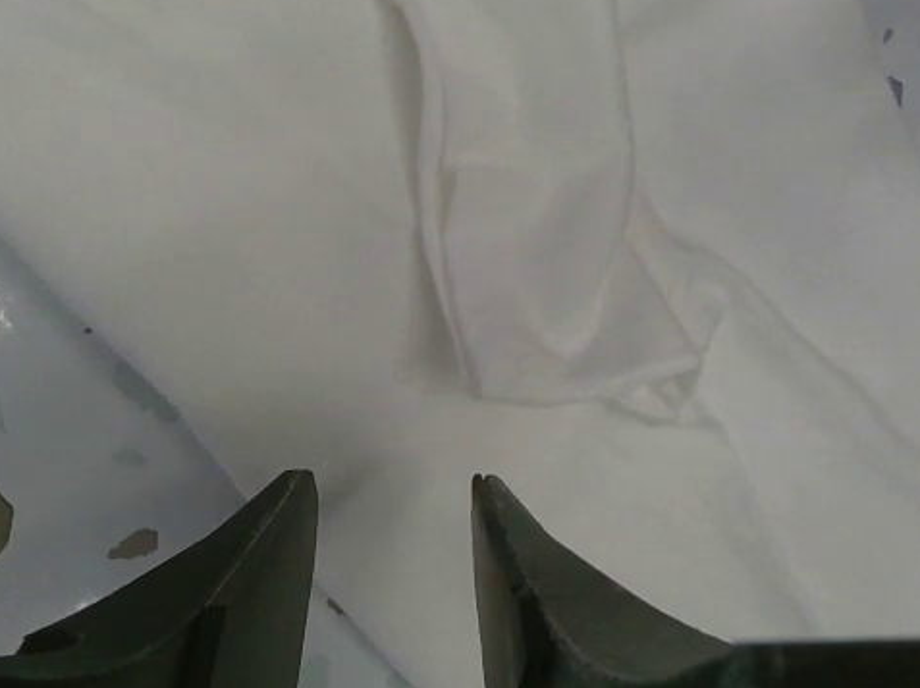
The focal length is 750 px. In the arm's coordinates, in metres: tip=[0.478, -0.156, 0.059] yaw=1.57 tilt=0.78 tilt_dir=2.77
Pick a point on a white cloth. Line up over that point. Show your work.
White cloth: pixel (164, 85)
Where the gripper would land: (338, 439)
Gap right in the picture ≈ -0.039 m
Gap up in the picture ≈ 0.082 m
Picture right, in the arm's axes = (cos(yaw), sin(yaw)) = (cos(1.57), sin(1.57)) = (0.001, 1.000)
Picture up, in the arm's axes = (-sin(yaw), cos(yaw)) = (-1.000, 0.001)
Move = gap right × picture right + gap up × picture up = -0.039 × (0.001, 1.000) + 0.082 × (-1.000, 0.001) = (-0.082, -0.039) m
Target = tip + move = (0.478, -0.156) + (-0.082, -0.039) = (0.396, -0.195) m
Length of the move = √((-0.082)² + (-0.039)²) = 0.091 m
Lined up already (within 0.02 m)? 0.091 ≥ 0.02, so no
